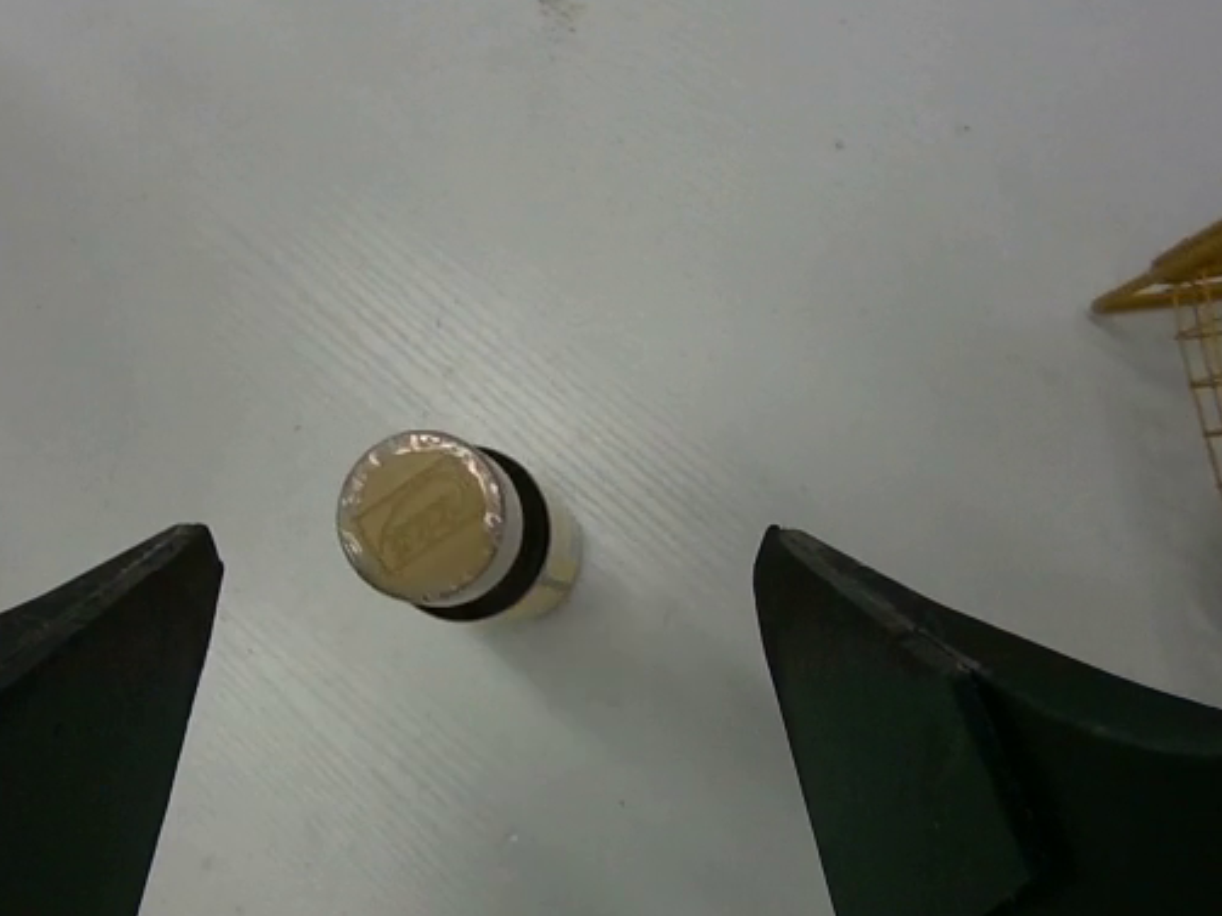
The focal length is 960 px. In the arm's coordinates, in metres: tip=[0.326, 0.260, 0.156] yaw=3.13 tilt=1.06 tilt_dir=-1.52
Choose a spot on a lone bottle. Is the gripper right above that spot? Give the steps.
Lone bottle: pixel (443, 526)
Spot straight below the gripper: (483, 547)
Error right in the image ≈ -0.007 m
Error up in the image ≈ 0.004 m
Image right, in the arm's axes = (cos(yaw), sin(yaw)) = (cos(3.13), sin(3.13)) = (-1.000, 0.012)
Image up, in the arm's axes = (-sin(yaw), cos(yaw)) = (-0.012, -1.000)
Move = error right × image right + error up × image up = -0.007 × (-1.000, 0.012) + 0.004 × (-0.012, -1.000) = (0.007, -0.004) m
New position = tip + move = (0.326, 0.260) + (0.007, -0.004) = (0.333, 0.256) m
Length of the move = √(0.007² + (-0.004)²) = 0.008 m
Lined up (within 0.02 m)? 0.008 < 0.02, so yes
